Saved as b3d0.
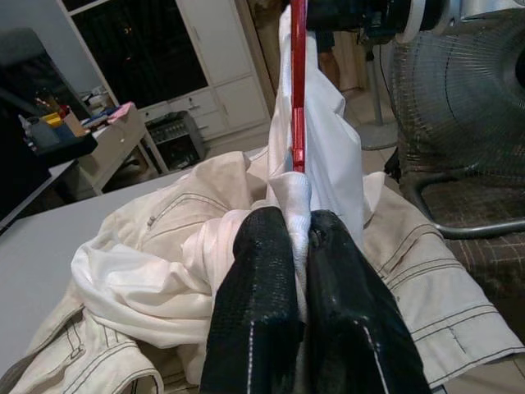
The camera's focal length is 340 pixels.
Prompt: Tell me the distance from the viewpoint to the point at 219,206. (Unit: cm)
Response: It's 39.4 centimeters away.

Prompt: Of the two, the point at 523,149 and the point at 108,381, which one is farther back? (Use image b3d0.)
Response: The point at 523,149 is further away.

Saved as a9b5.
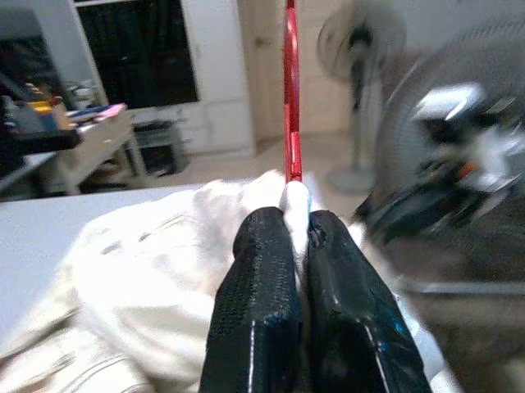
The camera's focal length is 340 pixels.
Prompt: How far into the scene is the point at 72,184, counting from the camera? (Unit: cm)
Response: Close to 104.5 centimeters.

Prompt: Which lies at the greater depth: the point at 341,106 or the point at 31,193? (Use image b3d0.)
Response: The point at 31,193 is the farther one.

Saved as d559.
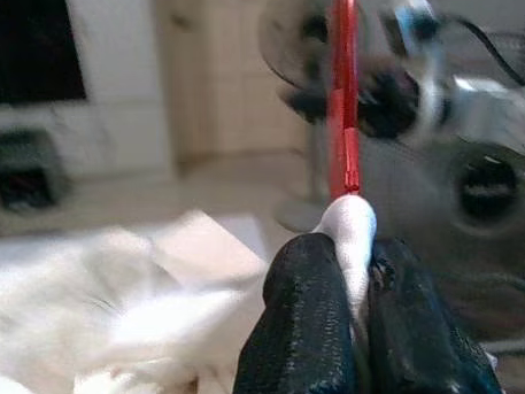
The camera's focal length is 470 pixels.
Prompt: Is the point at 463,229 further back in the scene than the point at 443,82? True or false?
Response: true

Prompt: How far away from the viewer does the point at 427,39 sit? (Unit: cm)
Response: Its depth is about 38.9 centimeters.

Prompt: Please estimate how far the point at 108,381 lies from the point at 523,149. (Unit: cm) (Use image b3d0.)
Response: Best guess: 77.0 centimeters.

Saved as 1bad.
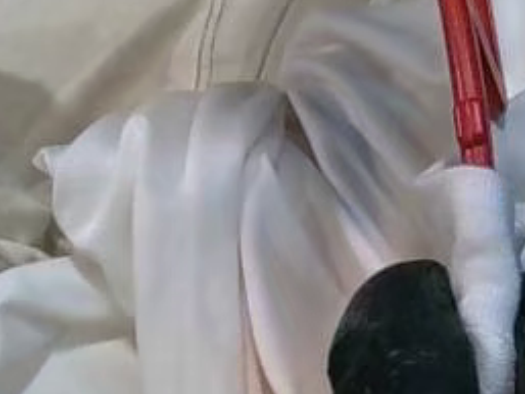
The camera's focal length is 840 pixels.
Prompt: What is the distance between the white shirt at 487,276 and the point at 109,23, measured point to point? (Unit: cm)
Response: That's roughly 39.5 centimeters.

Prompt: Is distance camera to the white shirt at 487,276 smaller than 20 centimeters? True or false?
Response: true

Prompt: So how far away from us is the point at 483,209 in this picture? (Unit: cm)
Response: The depth is 8.6 centimeters.

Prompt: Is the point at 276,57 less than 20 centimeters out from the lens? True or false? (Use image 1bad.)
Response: false

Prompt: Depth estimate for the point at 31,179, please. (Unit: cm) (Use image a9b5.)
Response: Roughly 95.4 centimeters.

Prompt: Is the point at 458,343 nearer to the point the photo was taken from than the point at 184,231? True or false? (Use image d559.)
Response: true

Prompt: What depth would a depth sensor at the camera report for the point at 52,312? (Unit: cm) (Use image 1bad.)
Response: The point at 52,312 sits about 21.6 centimeters away.

